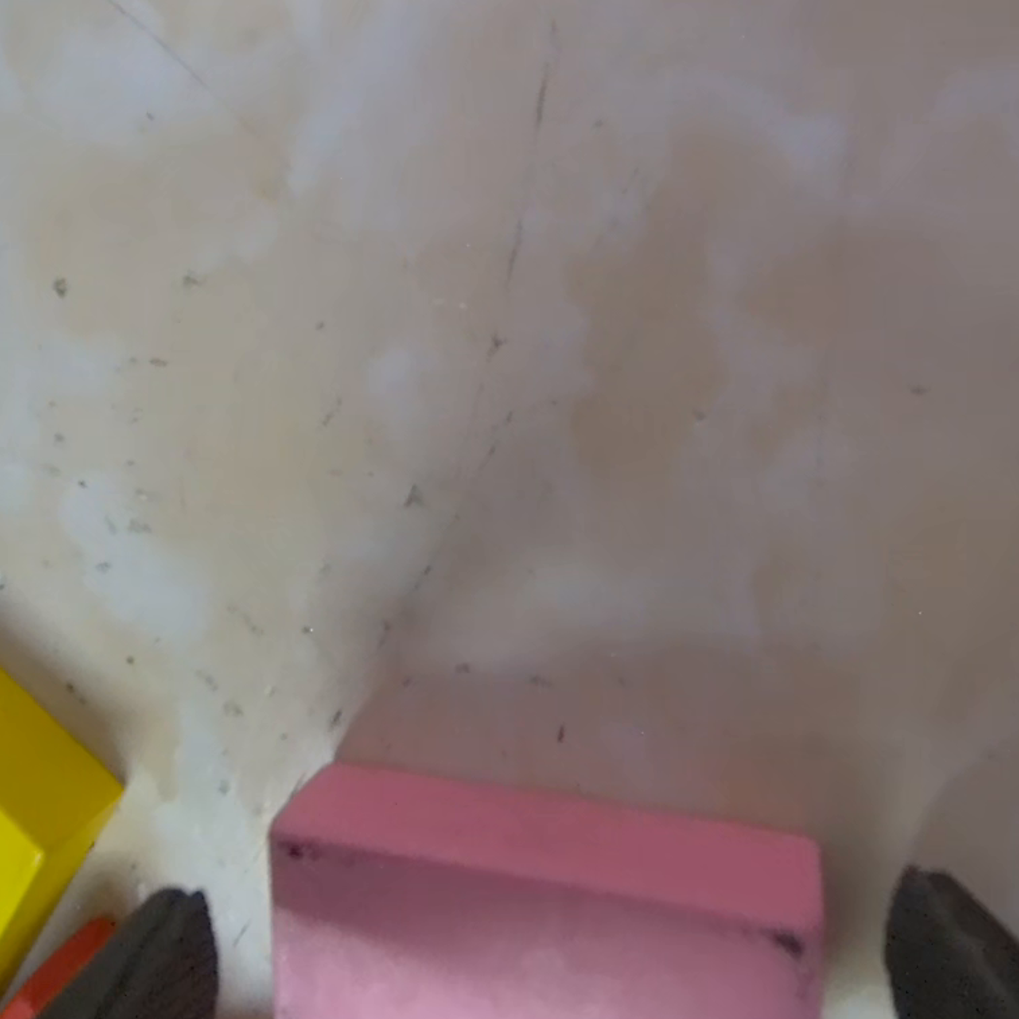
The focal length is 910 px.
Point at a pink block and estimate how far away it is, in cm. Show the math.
Location: (556, 960)
Endpoints: (273, 921), (821, 1014)
Apparent span = sqrt((821 - 273)^2 + (1014 - 921)^2) = 556 px
True span ≈ 6.2 cm
Distance = focal length * true span / apparent span = 910 * 6.2 / 556 = 10.1 cm
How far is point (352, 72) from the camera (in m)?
0.106
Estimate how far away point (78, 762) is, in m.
0.127
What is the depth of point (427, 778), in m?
0.115
